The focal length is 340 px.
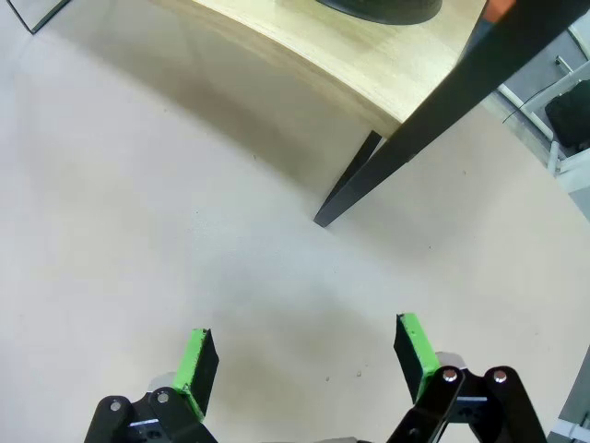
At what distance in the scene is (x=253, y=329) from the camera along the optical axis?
24.3 cm

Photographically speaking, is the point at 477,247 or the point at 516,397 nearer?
the point at 516,397

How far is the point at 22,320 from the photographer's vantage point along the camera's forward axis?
0.795ft

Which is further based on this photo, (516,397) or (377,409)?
(377,409)

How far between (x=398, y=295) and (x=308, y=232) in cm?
8.5

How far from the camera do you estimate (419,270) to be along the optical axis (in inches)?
9.77

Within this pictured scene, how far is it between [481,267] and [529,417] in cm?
20.9

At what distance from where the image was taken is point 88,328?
243 millimetres

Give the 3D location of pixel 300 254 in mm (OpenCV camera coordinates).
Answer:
(9, 17, 251)

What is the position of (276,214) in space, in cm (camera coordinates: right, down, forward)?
(-1.0, -1.3, 25.5)

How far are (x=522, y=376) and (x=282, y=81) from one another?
0.34m

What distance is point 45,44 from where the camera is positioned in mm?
289

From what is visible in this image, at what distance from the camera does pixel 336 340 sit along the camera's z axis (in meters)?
0.24

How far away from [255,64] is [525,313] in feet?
1.08

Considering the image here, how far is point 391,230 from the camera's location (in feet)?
0.83

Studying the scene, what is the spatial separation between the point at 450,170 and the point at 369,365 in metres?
0.17

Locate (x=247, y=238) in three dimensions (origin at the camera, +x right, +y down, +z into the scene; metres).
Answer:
(-0.031, 0.005, 0.252)

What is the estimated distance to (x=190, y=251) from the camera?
0.25 metres

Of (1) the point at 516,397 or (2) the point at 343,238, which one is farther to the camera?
(2) the point at 343,238

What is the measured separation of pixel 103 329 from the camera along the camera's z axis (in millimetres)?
243

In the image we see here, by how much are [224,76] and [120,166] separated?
0.395 ft
